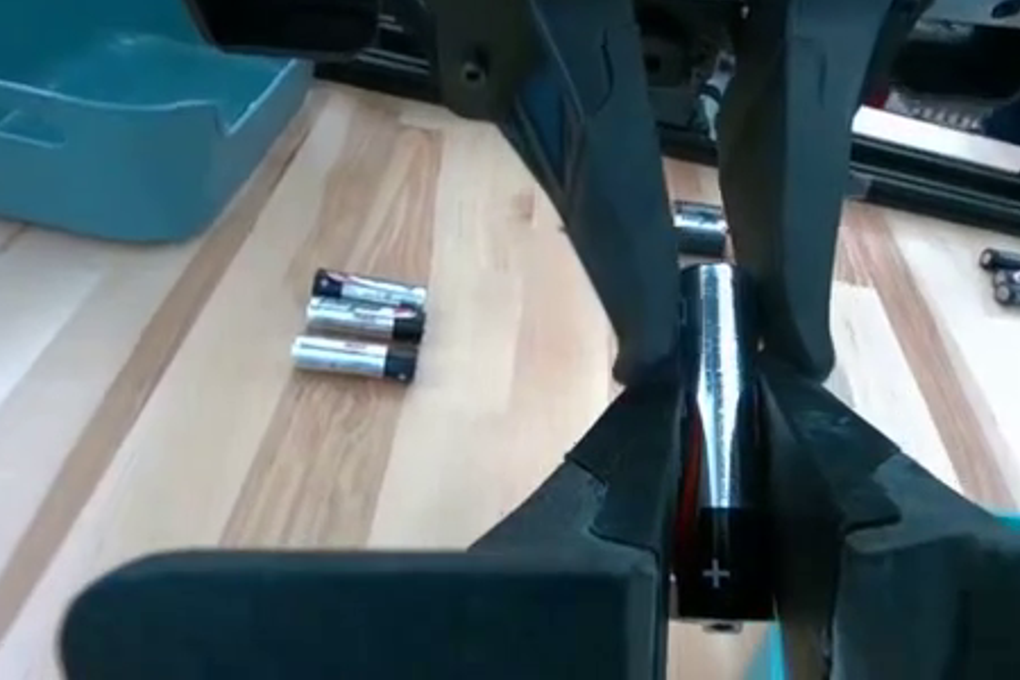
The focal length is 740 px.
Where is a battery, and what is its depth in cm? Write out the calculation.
Position in the image: (336, 316)
Endpoints: (306, 313), (423, 327)
Size in the image = sqrt((423 - 306)^2 + (327 - 313)^2) = 118 px
Physical size: about 4.9 cm
Distance = focal length * physical size / size in the image = 740 * 4.9 / 118 = 30.7 cm
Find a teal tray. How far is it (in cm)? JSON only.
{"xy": [80, 123], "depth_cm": 27.5}
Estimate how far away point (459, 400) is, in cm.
31.2
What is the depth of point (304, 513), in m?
0.26
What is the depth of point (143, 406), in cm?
26.9
